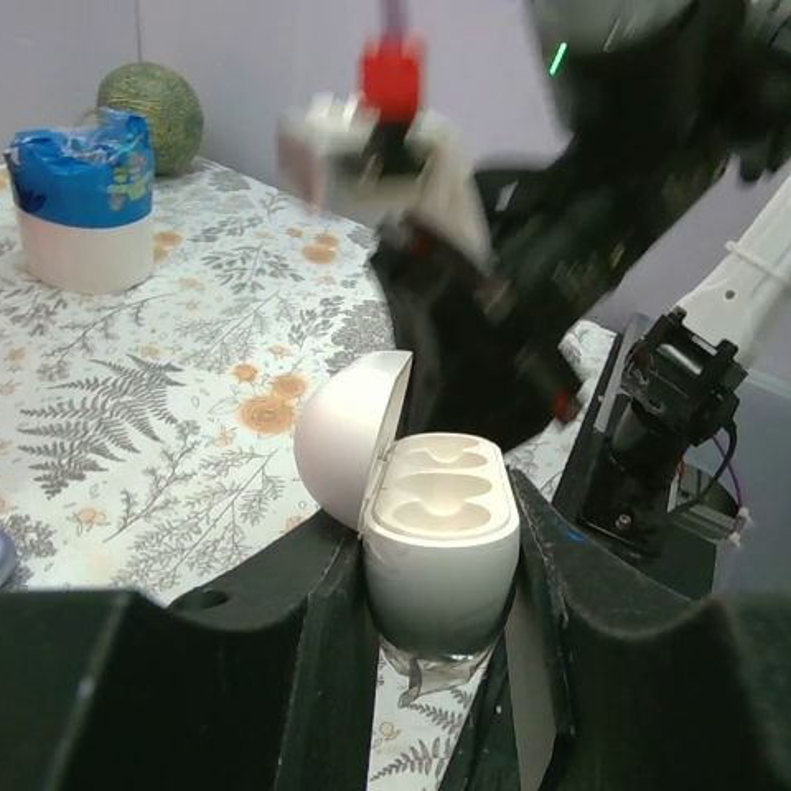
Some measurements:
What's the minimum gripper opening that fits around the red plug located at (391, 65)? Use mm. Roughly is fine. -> 17 mm
